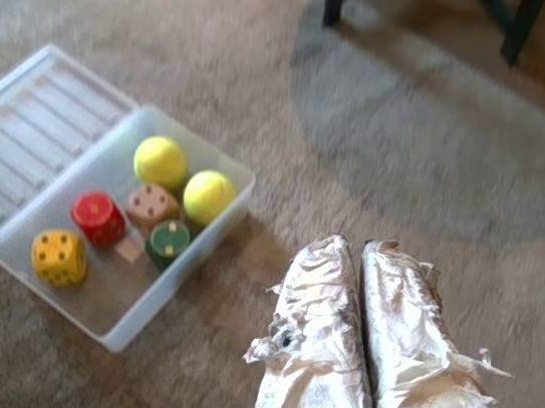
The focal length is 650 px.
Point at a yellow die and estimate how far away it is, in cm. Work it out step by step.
Pixel: (58, 257)
Endpoints: (58, 230), (58, 285)
Size in the image = 285 - 230 = 55 px
Real size ≈ 6.5 cm
Distance = focal length * real size / size in the image = 650 * 6.5 / 55 = 76.8 cm
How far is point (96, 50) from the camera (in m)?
0.94
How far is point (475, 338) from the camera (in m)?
0.79
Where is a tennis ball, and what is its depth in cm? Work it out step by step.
Pixel: (210, 188)
Endpoints: (187, 214), (224, 177)
Size in the image = sqrt((224 - 187)^2 + (214 - 177)^2) = 52 px
Real size ≈ 6.5 cm
Distance = focal length * real size / size in the image = 650 * 6.5 / 52 = 81.2 cm
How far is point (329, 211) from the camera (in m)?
0.85
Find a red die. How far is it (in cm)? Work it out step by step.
Pixel: (98, 219)
Endpoints: (81, 195), (116, 242)
Size in the image = sqrt((116 - 81)^2 + (242 - 195)^2) = 59 px
Real size ≈ 6.9 cm
Distance = focal length * real size / size in the image = 650 * 6.9 / 59 = 76.0 cm
